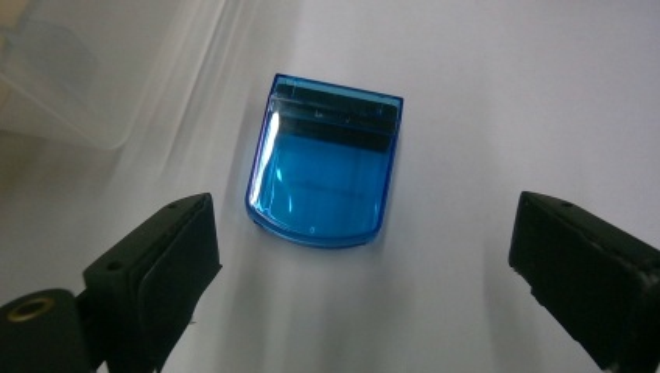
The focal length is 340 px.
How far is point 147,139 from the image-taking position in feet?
0.453

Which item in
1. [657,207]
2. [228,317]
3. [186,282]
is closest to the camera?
[186,282]

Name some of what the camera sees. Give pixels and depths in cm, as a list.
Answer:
- box (324,160): 12.7 cm

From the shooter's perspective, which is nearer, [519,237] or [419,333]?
[519,237]

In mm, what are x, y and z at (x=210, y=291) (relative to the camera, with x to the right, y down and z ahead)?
(-44, 39, 125)

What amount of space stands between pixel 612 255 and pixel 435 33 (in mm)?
139

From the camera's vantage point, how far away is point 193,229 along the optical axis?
79 millimetres

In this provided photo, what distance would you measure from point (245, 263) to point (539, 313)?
0.120 m

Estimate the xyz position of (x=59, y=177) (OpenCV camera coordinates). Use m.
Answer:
(-0.105, -0.003, 0.130)

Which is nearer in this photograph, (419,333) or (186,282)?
(186,282)

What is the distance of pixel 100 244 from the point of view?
0.411 feet

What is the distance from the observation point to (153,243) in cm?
6.6

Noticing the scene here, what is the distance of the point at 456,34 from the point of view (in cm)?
17.1

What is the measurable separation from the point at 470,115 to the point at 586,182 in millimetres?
61

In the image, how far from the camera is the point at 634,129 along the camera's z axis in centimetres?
16.4

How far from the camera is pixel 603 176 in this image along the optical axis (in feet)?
0.514

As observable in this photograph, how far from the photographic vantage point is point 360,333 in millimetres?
127

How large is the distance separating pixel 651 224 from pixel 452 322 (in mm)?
107
